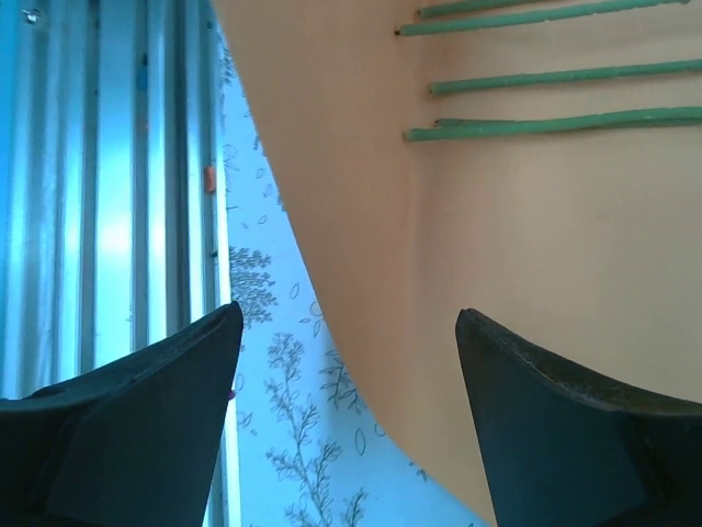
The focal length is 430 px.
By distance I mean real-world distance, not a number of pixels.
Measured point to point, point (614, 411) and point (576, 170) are 17.2 centimetres apart.
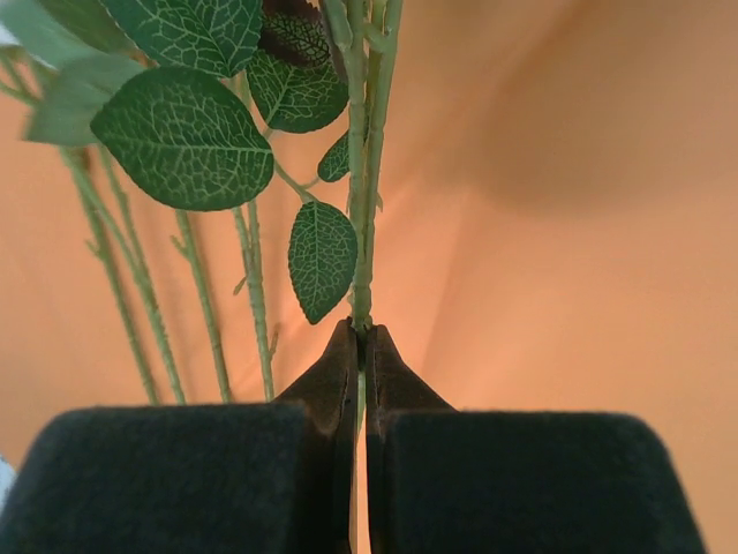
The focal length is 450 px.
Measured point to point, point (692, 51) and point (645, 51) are 1.3 centimetres apart.
